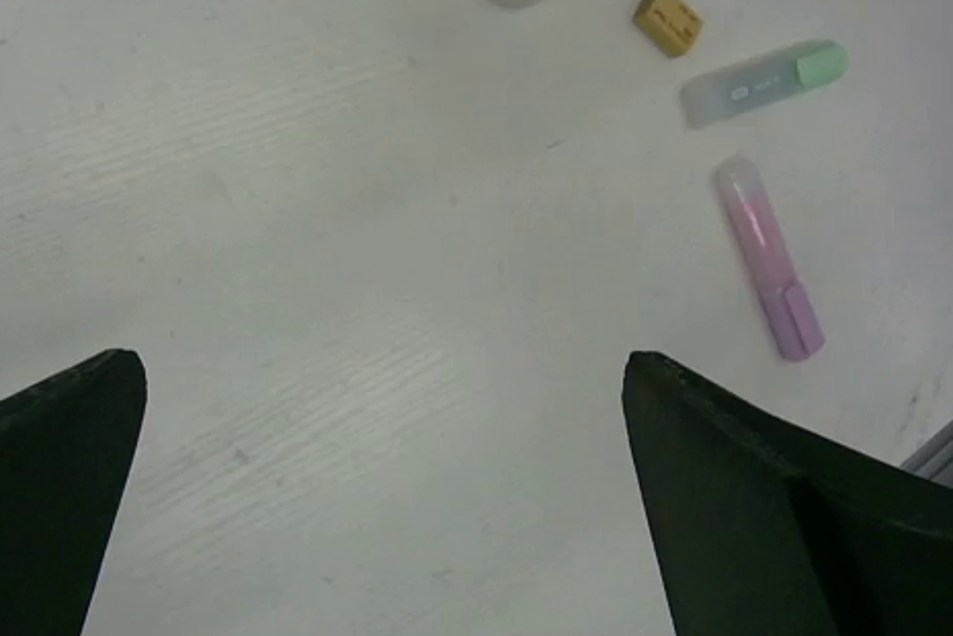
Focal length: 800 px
Which way should the gripper drift, right or left, to bump into the small tan block at pixel (665, 17)? Answer: Right.
Within the frame, could more equal-width items be lined up side by side to the right of the small tan block at pixel (665, 17) than to its left? Answer: No.
